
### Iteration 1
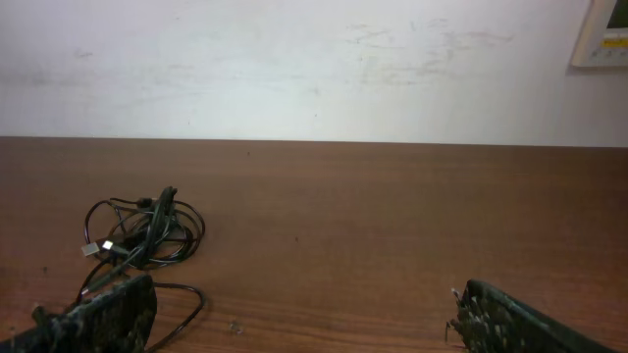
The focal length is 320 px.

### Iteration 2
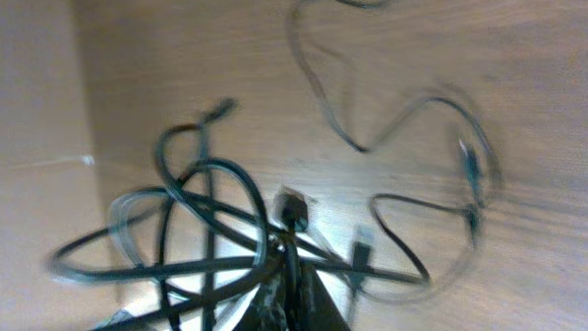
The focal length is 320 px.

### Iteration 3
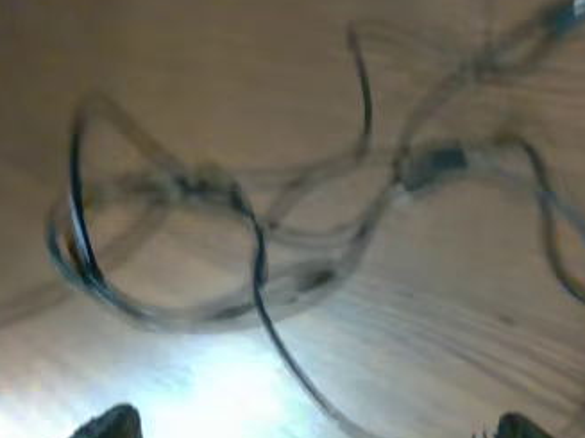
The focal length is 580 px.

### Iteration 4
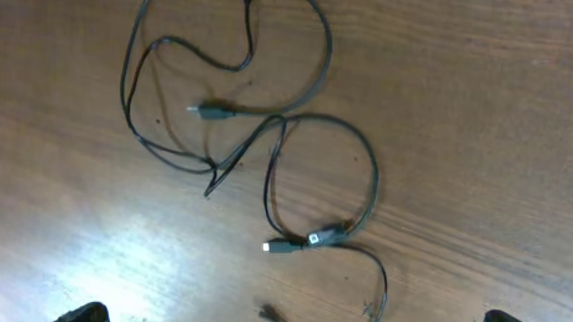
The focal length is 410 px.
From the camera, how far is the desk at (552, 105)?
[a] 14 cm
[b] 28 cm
b
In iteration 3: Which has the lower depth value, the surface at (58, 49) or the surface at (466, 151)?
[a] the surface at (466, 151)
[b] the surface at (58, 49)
a
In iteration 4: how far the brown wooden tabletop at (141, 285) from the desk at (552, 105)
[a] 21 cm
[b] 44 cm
b
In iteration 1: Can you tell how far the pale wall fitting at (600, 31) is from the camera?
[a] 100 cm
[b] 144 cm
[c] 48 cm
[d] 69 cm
c
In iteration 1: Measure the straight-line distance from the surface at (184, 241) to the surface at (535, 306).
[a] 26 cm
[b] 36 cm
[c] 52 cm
b
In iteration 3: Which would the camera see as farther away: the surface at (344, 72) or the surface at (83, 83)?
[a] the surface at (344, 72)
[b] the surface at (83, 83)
b
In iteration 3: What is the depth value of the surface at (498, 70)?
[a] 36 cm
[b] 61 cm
a
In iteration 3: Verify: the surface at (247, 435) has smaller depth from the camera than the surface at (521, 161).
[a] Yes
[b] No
b
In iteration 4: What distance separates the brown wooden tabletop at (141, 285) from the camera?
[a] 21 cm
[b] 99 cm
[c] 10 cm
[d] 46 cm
d
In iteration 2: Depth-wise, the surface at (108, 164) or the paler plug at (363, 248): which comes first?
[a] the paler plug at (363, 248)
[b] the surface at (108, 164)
a
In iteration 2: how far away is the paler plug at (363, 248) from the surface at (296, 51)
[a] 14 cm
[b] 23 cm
b
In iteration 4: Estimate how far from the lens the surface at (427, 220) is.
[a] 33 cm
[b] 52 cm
a
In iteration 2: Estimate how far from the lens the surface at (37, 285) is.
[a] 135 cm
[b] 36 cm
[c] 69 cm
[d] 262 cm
c
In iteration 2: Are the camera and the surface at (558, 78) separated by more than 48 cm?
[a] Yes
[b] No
b
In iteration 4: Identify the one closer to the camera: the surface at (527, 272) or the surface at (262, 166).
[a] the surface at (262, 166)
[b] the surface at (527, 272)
b
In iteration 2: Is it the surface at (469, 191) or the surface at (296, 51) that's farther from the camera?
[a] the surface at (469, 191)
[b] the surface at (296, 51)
b
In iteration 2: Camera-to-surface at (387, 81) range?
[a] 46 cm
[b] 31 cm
b
